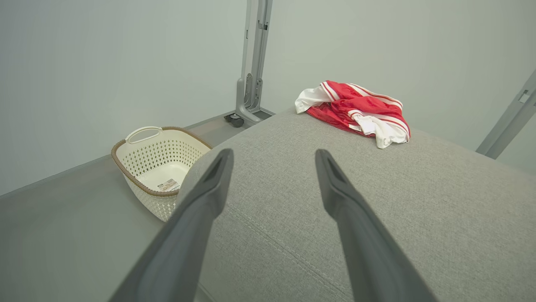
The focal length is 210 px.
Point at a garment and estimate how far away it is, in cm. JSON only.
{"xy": [363, 112], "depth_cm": 44.0}
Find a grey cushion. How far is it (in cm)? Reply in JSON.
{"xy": [453, 204], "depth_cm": 28.0}
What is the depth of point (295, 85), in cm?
100.4
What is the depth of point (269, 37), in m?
0.992
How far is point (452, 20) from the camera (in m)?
0.610
